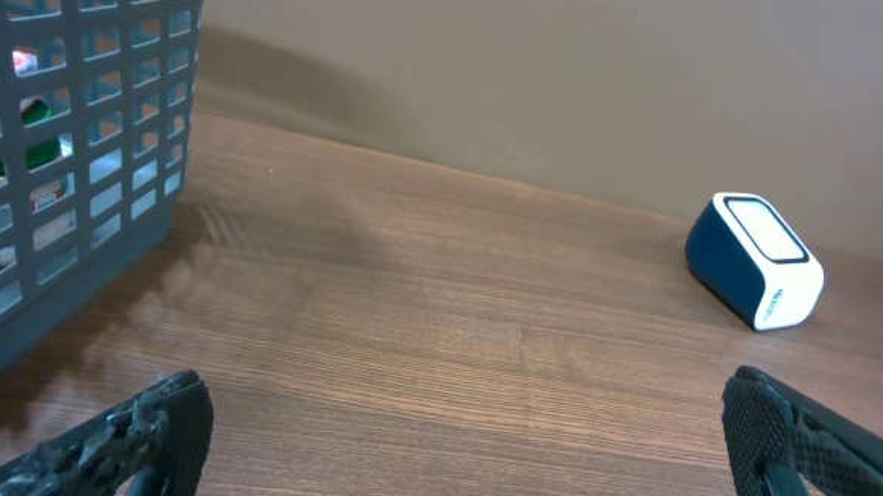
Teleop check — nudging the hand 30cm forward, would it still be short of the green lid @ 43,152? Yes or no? No
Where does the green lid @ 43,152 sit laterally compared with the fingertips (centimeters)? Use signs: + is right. -20.5
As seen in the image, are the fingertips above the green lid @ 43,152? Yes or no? No
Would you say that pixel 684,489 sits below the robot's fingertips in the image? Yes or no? Yes
